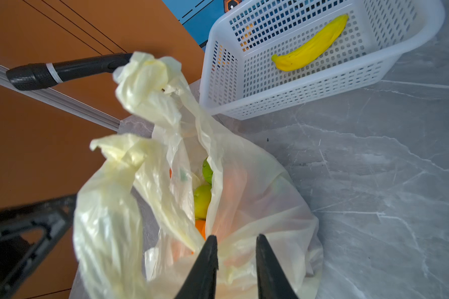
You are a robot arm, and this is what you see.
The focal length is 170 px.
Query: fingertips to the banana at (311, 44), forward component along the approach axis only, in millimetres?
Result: 313 mm
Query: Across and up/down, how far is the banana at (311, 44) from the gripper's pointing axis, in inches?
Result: Right 5.9 in / up 4.1 in
